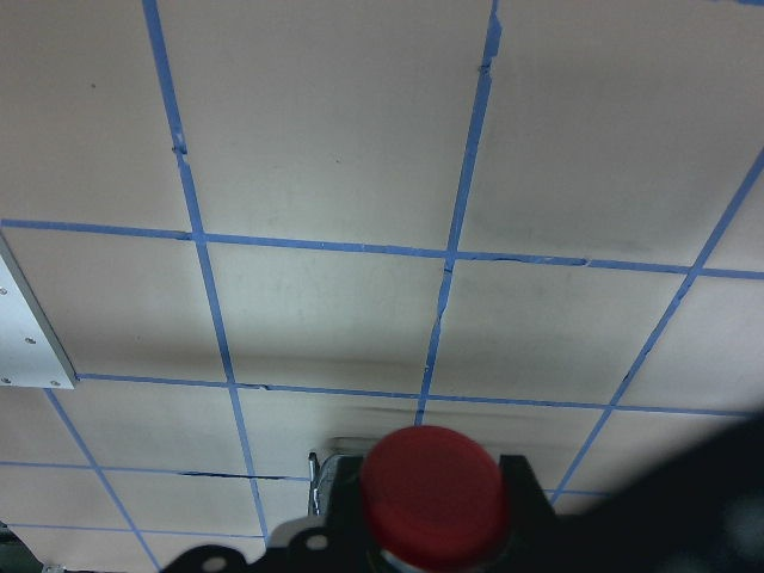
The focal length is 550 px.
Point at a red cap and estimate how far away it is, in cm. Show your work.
Location: (433, 494)
Opposite edges: (364, 507), (504, 490)
Apparent span = √((504 − 364)² + (507 − 490)²) = 141 px
True span ≈ 3.3 cm
Distance = focal length × true span / apparent span = 550 × 3.3 / 141 = 12.9 cm
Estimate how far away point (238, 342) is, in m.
0.63
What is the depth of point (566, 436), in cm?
75.0
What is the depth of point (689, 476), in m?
0.82
